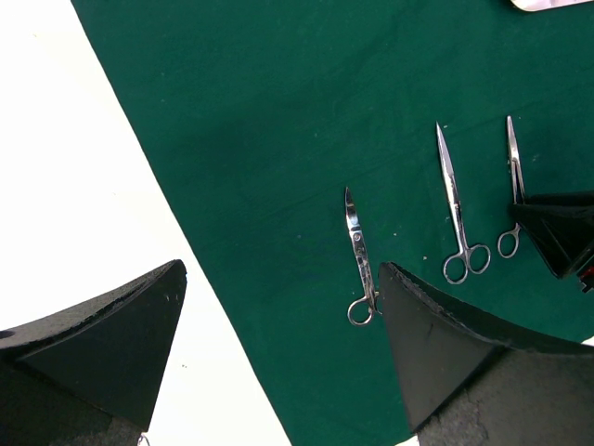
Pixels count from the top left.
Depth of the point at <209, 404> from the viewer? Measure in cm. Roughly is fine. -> 33 centimeters
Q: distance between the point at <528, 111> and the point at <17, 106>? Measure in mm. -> 419 millimeters
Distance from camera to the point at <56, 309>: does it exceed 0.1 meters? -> Yep
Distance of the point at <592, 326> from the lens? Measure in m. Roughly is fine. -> 0.41 meters
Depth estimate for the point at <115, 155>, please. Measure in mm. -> 269 millimeters
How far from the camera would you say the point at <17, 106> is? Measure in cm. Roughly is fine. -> 25 centimeters
